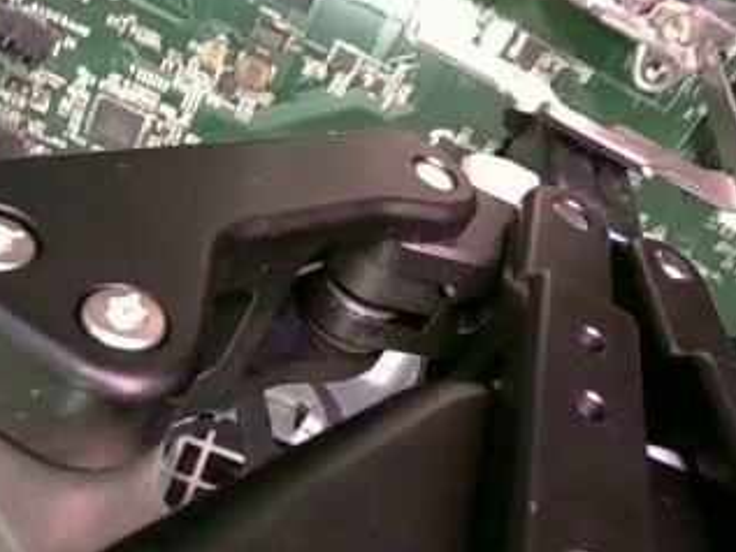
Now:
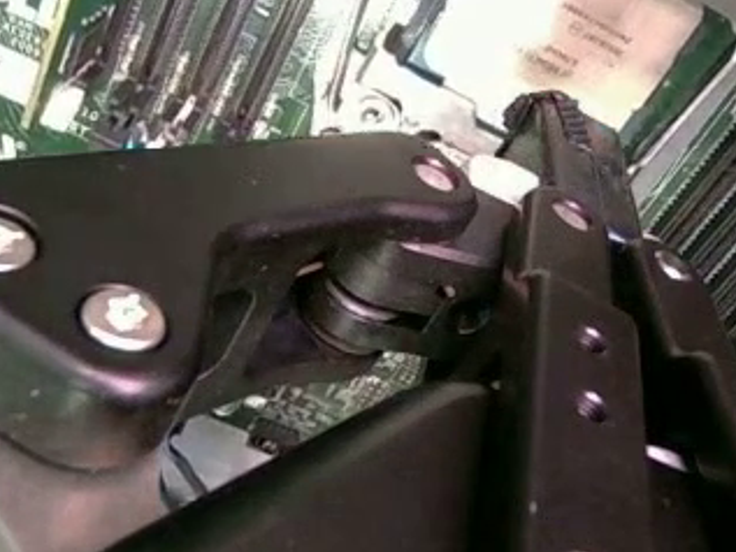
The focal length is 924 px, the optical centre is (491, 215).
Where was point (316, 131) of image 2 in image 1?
out of view
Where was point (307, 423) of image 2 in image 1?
hidden
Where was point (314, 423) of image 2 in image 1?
hidden
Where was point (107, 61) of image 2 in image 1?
out of view
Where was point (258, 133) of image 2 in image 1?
out of view
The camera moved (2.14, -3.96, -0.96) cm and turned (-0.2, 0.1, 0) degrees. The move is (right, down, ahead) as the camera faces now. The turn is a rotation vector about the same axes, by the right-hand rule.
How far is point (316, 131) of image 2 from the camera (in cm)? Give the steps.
Match in image 1: out of view, so can't triangulate
Depth ≈ 19.8 cm
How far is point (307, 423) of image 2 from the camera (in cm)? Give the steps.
Match in image 1: hidden, so can't triangulate
Depth ≈ 25.2 cm
